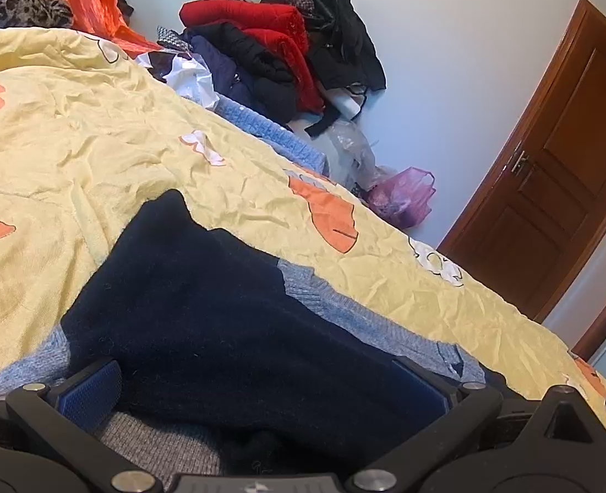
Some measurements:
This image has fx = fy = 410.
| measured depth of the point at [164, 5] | 209.8cm |
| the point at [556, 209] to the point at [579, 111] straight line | 59.6cm |
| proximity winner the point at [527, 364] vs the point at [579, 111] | the point at [527, 364] |
